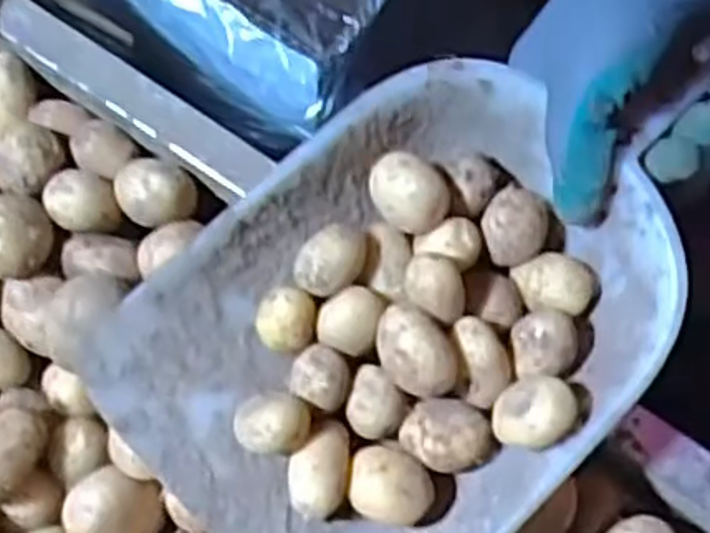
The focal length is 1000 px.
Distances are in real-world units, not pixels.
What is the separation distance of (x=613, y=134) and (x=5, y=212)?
12.07 inches

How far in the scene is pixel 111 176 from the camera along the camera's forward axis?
54.6 centimetres

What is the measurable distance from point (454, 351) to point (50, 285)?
234 mm

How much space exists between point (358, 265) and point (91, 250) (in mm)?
164

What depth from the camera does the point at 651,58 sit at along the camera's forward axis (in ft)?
1.395

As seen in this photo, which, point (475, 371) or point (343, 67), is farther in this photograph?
point (343, 67)

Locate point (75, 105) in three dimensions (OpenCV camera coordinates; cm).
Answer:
(-15.9, -9.2, 56.6)

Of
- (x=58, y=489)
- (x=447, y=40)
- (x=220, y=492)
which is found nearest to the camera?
(x=220, y=492)

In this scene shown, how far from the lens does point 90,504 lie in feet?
1.583

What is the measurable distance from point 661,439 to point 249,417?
0.203m

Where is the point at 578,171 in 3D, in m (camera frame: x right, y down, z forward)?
(0.099, -0.042, 0.444)

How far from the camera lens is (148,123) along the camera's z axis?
53.4cm

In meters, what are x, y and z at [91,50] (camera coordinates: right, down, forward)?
(-0.142, -0.116, 0.536)

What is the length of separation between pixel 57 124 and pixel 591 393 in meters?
0.322

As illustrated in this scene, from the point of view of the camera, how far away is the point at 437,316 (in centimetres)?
44.9

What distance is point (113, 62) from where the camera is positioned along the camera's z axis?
0.535 m

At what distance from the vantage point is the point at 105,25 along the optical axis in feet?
1.982

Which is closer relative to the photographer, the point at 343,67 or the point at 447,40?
the point at 343,67

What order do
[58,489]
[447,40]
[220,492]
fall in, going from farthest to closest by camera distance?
[447,40], [58,489], [220,492]

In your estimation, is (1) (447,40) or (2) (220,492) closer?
(2) (220,492)

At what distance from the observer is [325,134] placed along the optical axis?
45.0cm

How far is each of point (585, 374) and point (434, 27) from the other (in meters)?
0.507

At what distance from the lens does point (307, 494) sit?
42.9 centimetres
